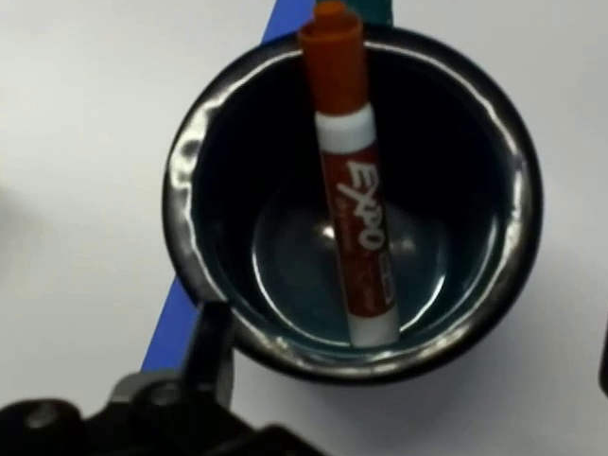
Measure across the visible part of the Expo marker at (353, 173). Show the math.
Real size ≈ 1.7 cm
Opposite edges: (322, 177), (378, 170)
Size in the image = √((378 - 322)² + (177 - 170)²) = 56 px
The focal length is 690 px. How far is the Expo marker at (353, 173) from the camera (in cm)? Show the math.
Distance from the camera = focal length × real size / size in the image = 690 × 1.7 / 56 = 20.9 cm
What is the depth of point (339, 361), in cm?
18.4
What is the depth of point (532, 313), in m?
0.270
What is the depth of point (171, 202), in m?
0.193
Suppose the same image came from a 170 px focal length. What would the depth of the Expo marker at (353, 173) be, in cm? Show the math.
Distance from the camera = focal length × real size / size in the image = 170 × 1.7 / 56 = 5.2 cm
